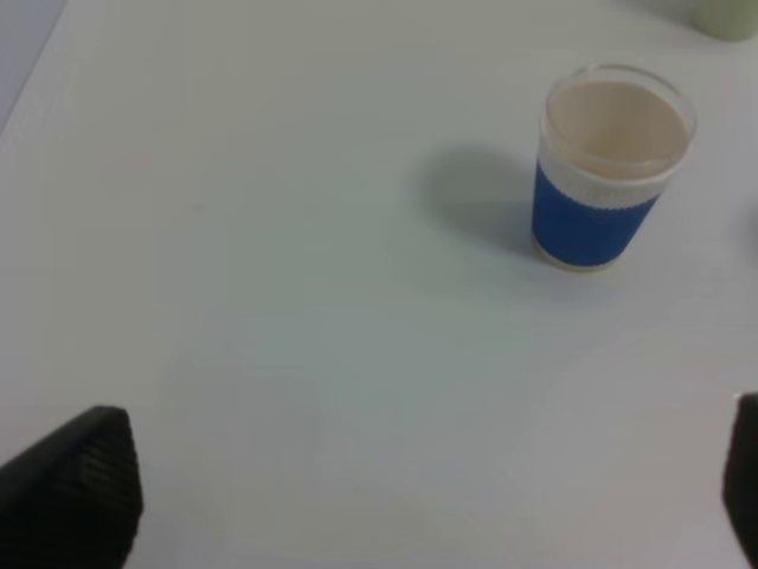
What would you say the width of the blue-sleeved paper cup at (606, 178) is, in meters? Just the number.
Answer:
0.062
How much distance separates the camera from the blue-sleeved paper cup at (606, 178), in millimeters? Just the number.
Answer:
323
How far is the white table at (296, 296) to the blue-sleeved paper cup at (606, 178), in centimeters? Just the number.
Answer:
16.8
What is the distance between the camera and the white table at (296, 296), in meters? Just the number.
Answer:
0.386
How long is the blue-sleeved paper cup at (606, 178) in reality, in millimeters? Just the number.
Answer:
106
